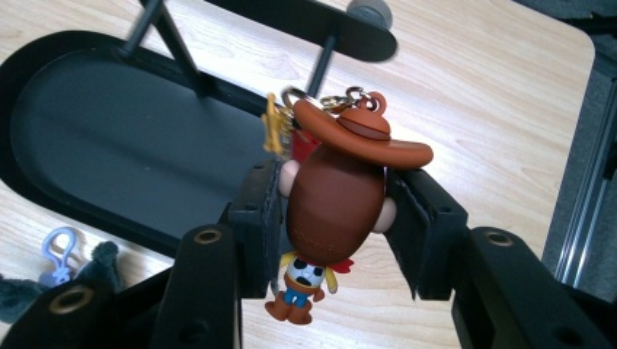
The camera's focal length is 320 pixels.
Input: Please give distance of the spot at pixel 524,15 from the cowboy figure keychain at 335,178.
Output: Roughly 390 mm in a straight line.
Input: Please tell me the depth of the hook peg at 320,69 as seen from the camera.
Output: Its depth is about 122 mm.
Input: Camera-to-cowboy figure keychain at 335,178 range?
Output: Estimated at 87 mm.
